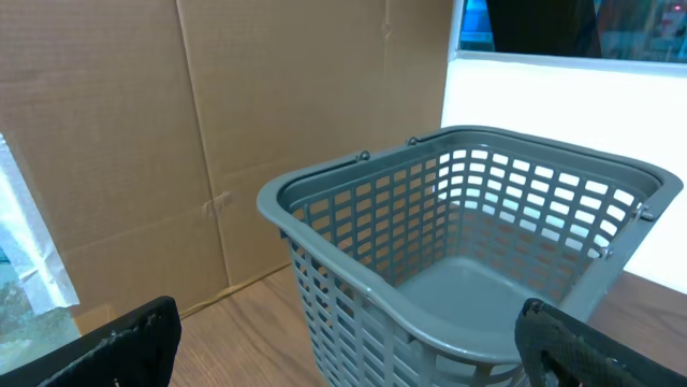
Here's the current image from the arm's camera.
**distance from camera to the spot at 556,331, in cm? Roughly is fine.**
8 cm

**Camera distance of the spot at 463,108, in cm? Roughly is fine.**
83 cm

**How much further from the lens than the spot at 520,327 is the spot at 583,135, in cm? Roughly is fine.**
56 cm

**Please tell me the depth of the spot at 263,170 as seen from the camera. (in cm) Roughly is fine.**
58 cm

**The spot at 263,170 to the spot at 463,108, how far, in cm? Roughly is fine.**
51 cm

**What's the distance to the spot at 179,113 from the camera position, in cm? Roughly is fine.**
46 cm

